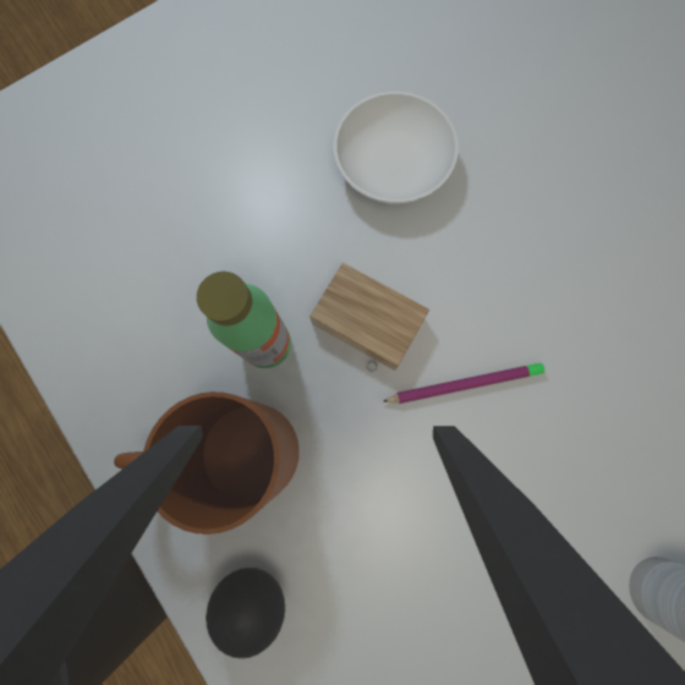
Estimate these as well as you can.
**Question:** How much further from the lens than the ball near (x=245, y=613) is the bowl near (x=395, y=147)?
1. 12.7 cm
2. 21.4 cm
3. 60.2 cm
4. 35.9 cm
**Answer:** 1. 12.7 cm

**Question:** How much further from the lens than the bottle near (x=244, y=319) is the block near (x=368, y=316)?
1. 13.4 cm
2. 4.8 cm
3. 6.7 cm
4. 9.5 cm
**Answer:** 4. 9.5 cm

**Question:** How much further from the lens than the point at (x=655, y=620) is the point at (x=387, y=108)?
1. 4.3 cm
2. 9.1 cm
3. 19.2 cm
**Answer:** 2. 9.1 cm

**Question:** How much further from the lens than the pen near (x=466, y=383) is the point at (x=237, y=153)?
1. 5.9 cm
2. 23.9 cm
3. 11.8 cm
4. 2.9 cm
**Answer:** 1. 5.9 cm

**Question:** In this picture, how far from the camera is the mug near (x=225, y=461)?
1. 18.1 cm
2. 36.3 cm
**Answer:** 2. 36.3 cm

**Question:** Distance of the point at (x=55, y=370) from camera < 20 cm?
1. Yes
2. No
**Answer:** 2. No

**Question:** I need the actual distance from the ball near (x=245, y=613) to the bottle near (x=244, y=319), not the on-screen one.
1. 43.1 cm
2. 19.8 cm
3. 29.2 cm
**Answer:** 2. 19.8 cm

